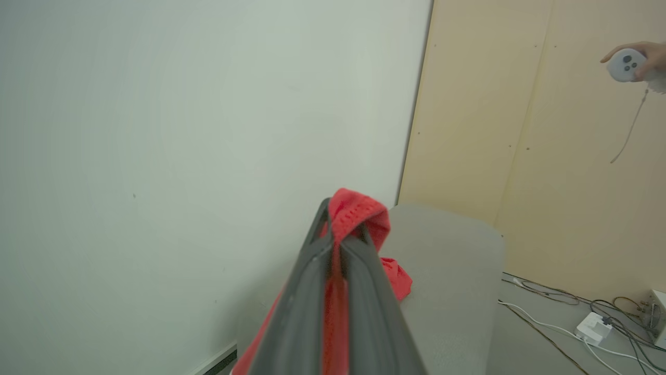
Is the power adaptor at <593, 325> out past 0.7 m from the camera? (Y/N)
Y.

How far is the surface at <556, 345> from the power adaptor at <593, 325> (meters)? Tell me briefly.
Roughly 0.278 m.

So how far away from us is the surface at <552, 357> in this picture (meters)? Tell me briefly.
About 0.961 m.

